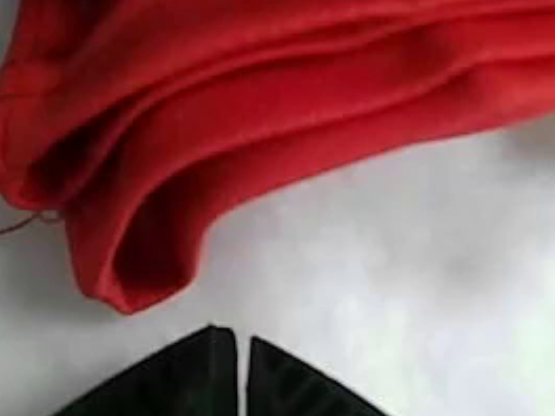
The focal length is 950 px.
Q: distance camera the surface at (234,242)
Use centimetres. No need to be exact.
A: Roughly 14 cm
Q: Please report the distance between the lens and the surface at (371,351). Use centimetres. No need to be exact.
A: Roughly 14 cm
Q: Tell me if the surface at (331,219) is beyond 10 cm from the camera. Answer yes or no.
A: Yes
